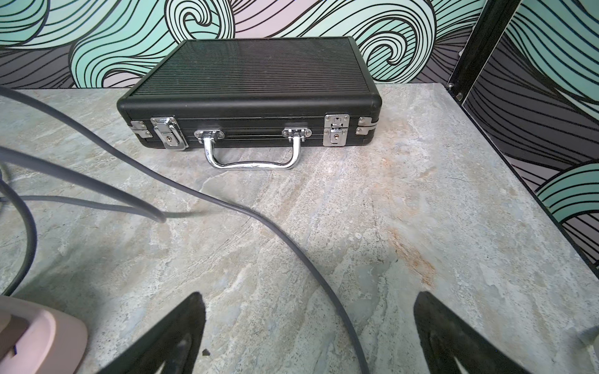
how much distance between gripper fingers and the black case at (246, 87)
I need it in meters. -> 0.237m
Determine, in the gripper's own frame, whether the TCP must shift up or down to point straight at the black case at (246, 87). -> up
